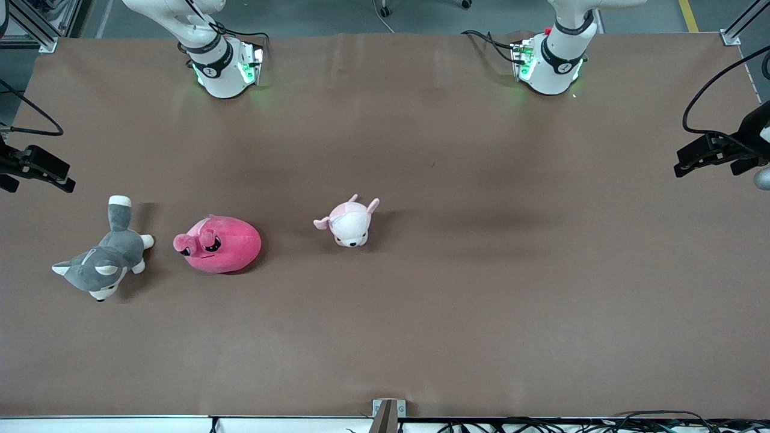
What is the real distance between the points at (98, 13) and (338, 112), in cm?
227.4
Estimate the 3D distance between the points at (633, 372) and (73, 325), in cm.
144.0
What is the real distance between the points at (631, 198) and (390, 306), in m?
0.764
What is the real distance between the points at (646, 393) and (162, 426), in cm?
118.2
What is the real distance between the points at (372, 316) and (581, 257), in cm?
59.3
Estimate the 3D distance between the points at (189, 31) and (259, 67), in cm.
29.7
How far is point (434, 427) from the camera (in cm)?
95.8
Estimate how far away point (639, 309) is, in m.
1.034
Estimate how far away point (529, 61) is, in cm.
127.5
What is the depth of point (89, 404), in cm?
97.6
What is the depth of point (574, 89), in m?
1.277
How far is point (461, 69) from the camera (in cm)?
132.1
